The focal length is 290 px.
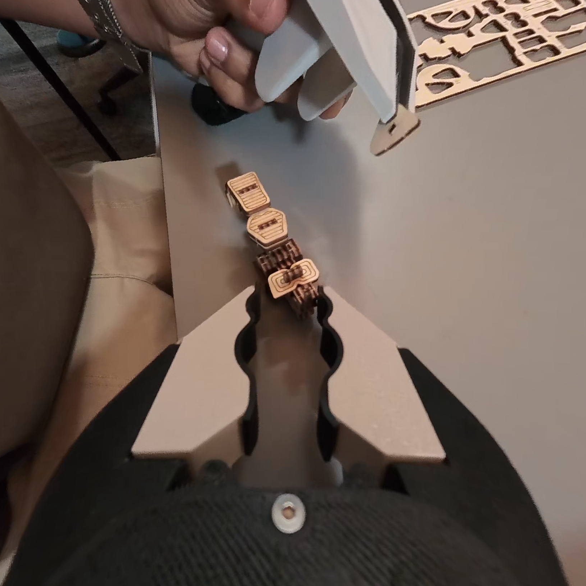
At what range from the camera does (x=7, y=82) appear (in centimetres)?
141.5

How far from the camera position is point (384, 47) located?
0.109 meters

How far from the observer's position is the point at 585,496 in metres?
0.122

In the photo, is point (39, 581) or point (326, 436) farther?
point (326, 436)

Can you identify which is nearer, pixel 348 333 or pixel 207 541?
pixel 207 541

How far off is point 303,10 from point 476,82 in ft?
0.516

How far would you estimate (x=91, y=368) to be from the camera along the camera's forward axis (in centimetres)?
21.7

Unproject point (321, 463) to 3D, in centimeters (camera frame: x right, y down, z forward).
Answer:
(1.4, 8.1, 13.2)

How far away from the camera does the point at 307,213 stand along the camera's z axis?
18.6 cm

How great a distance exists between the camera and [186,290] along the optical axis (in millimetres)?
170

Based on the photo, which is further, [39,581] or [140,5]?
[140,5]

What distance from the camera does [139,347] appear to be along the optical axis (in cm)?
23.0

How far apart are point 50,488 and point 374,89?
0.146 meters

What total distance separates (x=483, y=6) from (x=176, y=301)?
0.330 meters

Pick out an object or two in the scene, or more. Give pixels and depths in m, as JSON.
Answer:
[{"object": "cut-out wooden parts sheet", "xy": [505, 42], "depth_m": 0.231}, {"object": "partly built wooden model", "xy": [273, 246], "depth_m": 0.141}, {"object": "grey table", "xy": [468, 304], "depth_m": 0.158}]

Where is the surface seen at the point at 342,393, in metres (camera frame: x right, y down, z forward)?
(0.013, 0.027, 0.075)

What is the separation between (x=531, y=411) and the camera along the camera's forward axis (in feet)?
0.447

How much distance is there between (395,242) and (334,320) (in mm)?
92
